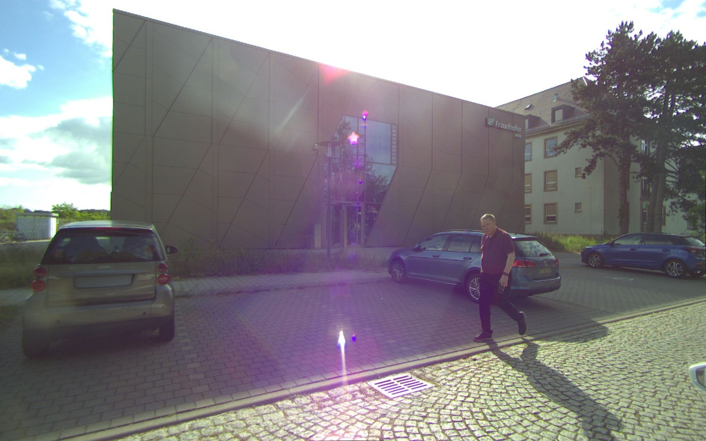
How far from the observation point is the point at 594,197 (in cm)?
3536

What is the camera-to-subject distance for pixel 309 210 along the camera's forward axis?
64.4ft

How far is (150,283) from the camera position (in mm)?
4702

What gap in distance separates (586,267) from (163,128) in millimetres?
18510

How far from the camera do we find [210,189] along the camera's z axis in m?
17.2

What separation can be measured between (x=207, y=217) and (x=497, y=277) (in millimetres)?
14862

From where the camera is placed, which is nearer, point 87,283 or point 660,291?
point 87,283

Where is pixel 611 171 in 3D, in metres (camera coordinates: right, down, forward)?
(25.31, -4.94, 35.86)

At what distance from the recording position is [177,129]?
54.1 ft

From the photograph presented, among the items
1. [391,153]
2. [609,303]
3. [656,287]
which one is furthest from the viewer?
[391,153]

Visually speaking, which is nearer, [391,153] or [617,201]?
[391,153]

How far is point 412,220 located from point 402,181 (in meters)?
2.51

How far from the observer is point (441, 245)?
335 inches

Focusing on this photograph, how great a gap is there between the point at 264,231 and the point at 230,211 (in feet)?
6.26

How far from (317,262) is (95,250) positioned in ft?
25.6

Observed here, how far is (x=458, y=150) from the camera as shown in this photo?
25.4m

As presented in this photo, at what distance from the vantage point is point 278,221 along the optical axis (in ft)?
61.8

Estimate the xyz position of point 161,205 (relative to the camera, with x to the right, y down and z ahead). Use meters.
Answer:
(-8.67, -0.76, 16.14)

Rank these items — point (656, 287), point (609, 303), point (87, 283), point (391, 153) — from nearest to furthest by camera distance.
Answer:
point (87, 283), point (609, 303), point (656, 287), point (391, 153)

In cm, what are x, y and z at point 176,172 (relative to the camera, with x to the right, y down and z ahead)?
(-815, -222, 1644)

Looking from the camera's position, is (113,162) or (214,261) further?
(113,162)

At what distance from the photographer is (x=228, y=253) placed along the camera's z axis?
11.2 meters

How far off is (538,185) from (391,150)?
2547 cm
